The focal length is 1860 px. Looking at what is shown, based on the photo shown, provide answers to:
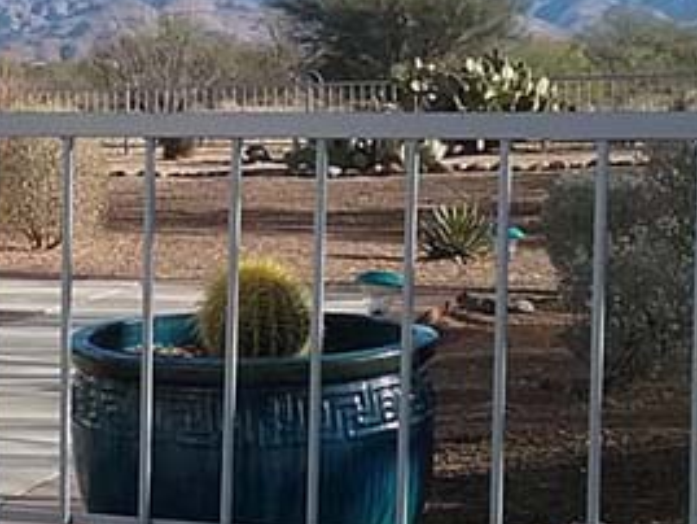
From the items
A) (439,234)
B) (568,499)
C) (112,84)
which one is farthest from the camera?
(112,84)

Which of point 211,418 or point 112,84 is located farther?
point 112,84

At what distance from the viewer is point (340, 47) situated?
44.3 meters

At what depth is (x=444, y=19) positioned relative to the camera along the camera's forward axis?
44.2 m

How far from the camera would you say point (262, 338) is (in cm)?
470

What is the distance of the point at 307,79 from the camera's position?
42050 mm

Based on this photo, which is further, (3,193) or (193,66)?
(193,66)

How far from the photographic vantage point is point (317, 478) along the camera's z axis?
422 centimetres

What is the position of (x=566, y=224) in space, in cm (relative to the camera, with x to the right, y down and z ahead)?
(103, -18, 913)

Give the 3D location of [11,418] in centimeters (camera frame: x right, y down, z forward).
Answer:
(-132, 62, 727)

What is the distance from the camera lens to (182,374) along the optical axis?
448cm

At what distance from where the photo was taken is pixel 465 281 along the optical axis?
12.7 m

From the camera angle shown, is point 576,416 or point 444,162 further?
point 444,162

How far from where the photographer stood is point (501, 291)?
13.0ft

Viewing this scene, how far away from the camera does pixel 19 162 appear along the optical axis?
14.3 meters

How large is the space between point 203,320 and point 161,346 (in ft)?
1.02

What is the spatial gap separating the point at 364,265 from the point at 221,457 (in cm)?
920

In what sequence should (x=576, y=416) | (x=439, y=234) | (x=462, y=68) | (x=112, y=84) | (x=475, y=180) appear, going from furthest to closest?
(x=112, y=84) > (x=462, y=68) > (x=475, y=180) > (x=439, y=234) > (x=576, y=416)

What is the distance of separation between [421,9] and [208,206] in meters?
26.1

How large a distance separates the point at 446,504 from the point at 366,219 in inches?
487

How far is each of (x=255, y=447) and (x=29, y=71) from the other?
31.8 meters

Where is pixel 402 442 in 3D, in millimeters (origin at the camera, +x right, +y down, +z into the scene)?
(118, 400, 4204)

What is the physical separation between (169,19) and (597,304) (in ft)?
143
